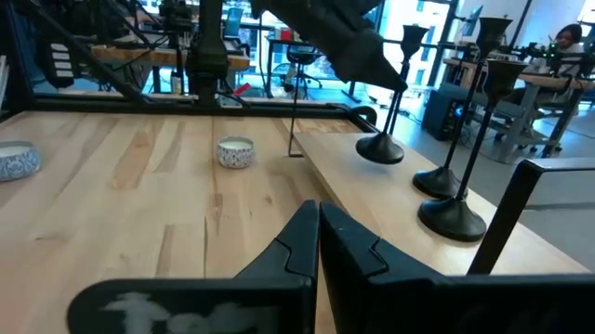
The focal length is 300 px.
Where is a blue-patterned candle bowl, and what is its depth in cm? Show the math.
Position in the image: (234, 147)
Edge pixels: (218, 152), (253, 152)
Span in pixels = 253 - 218 = 35 px
True span ~ 5.5 cm
Depth = focal length * true span / span in pixels = 300 * 5.5 / 35 = 47.1 cm
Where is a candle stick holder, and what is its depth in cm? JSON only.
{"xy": [447, 216], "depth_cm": 31.9}
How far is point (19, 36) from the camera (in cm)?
57.1
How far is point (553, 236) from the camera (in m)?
1.919
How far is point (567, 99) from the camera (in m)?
3.199
